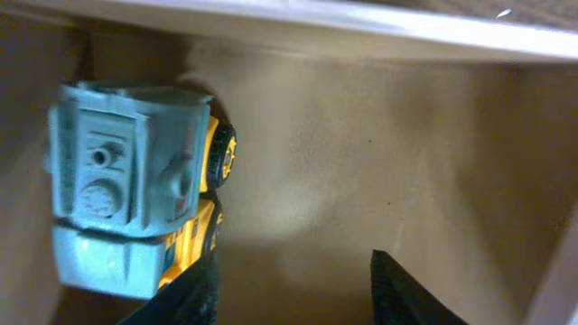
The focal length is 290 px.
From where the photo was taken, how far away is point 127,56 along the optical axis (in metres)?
0.154

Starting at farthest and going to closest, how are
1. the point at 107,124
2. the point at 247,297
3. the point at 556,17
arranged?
the point at 247,297 → the point at 556,17 → the point at 107,124

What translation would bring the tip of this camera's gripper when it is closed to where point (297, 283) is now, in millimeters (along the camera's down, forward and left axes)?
(45, 96, -8)

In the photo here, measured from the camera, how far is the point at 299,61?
15.4cm

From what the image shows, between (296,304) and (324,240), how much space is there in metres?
0.051

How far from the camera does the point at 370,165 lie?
16.8 cm

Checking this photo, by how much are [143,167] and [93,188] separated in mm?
17

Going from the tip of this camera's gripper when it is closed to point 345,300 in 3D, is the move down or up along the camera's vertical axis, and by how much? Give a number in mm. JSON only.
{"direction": "down", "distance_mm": 58}

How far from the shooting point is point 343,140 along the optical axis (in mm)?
164

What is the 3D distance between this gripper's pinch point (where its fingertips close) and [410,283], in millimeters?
39

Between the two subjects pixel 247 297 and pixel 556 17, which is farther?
pixel 247 297

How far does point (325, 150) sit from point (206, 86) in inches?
2.93

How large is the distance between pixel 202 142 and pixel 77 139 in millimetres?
43

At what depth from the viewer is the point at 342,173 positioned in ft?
0.556

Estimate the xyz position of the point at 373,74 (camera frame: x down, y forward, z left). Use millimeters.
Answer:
(-46, 154, -46)

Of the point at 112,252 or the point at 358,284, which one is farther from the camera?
the point at 358,284

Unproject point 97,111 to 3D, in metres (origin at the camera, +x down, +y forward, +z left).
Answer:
(-0.016, 0.094, 0.061)

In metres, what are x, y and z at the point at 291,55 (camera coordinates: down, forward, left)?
(-0.055, 0.153, -0.003)

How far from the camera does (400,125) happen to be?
0.162 m

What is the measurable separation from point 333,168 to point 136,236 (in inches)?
4.15

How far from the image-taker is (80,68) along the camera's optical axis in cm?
14.9

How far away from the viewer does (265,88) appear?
0.519ft

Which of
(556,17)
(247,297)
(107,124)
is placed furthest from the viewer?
(247,297)

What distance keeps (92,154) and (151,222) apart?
3.0cm

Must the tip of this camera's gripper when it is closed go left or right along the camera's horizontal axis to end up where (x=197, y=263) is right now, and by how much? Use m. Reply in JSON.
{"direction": "left", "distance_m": 0.025}

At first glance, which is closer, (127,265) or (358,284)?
(127,265)

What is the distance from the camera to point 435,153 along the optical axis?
0.165 m
